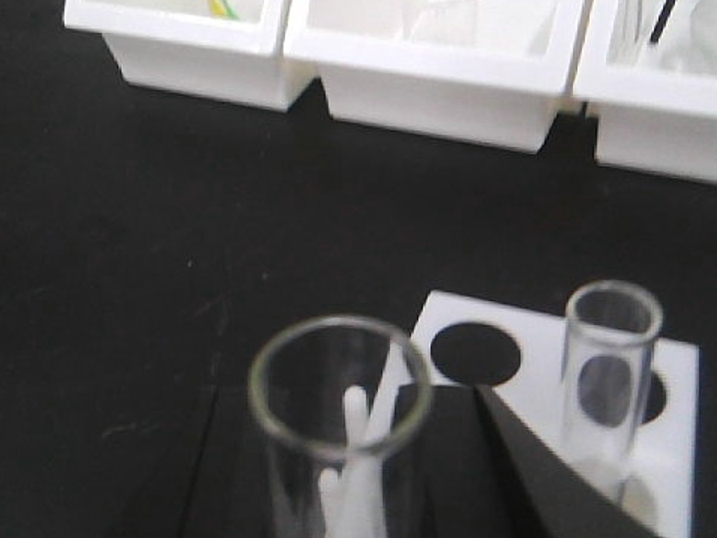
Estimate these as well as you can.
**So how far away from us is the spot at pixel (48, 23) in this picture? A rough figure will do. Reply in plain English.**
Looks like 60 centimetres.

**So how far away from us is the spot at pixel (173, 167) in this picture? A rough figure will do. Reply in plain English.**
Looks like 43 centimetres.

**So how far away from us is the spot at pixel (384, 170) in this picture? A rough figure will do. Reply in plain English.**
Looks like 41 centimetres.

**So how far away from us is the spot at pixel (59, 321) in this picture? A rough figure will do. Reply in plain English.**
Looks like 35 centimetres.

